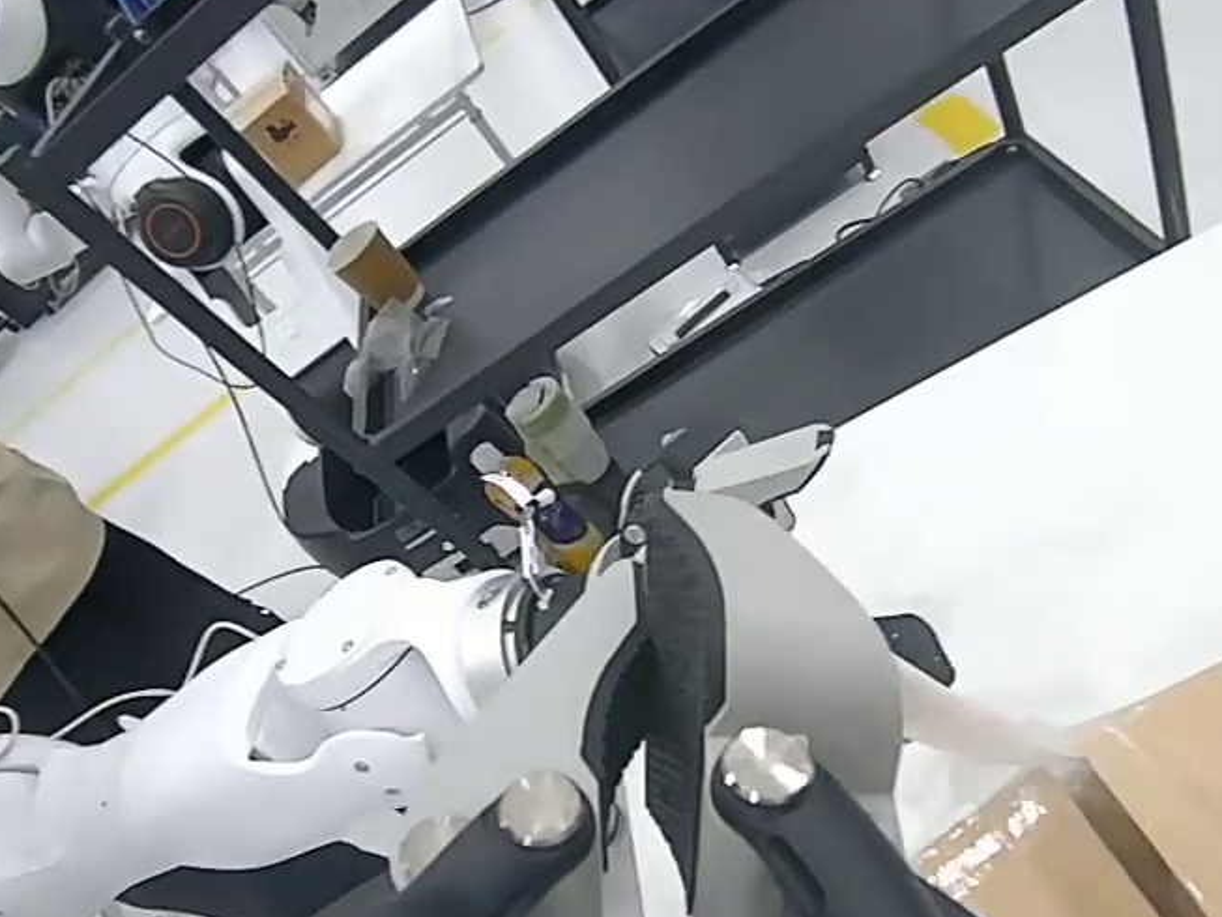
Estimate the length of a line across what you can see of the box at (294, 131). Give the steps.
True size ≈ 17.9 cm
Opposite edges: (256, 86), (324, 165)
Size in pixels = √((324 − 256)² + (165 − 86)²) = 104 px
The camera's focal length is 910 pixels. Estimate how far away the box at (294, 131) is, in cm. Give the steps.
Depth = focal length × true size ÷ size in pixels = 910 × 17.9 ÷ 104 = 156.6 cm
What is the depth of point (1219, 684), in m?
0.343
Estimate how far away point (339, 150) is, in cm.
170.5
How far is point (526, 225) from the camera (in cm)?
91.6
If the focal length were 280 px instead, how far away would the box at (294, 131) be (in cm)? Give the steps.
Depth = focal length × true size ÷ size in pixels = 280 × 17.9 ÷ 104 = 48.2 cm
